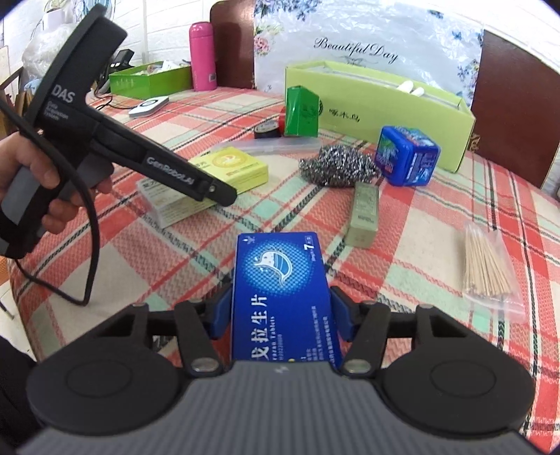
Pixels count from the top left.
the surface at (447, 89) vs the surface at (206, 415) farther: The surface at (447, 89).
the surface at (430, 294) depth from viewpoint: 16.6 centimetres.
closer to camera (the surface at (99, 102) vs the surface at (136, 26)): The surface at (99, 102).
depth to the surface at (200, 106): 46.2 centimetres.
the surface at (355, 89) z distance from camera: 30.6 centimetres.
